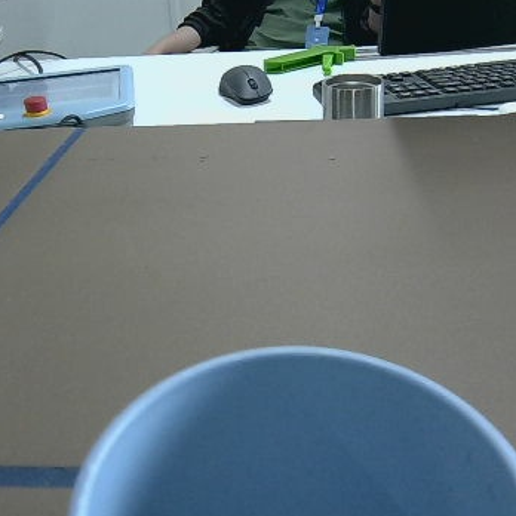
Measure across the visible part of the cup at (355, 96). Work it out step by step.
Real size ~ 5.4 cm
Opposite edges: (322, 96), (381, 96)
Size in pixels = 381 - 322 = 59 px
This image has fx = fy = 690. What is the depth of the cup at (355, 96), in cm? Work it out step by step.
Distance from the camera = focal length * real size / size in pixels = 690 * 5.4 / 59 = 63.2 cm
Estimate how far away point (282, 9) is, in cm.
169.4
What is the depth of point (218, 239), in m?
0.425
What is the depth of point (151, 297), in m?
0.372
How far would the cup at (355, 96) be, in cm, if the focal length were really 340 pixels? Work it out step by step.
Distance from the camera = focal length * real size / size in pixels = 340 * 5.4 / 59 = 31.1 cm
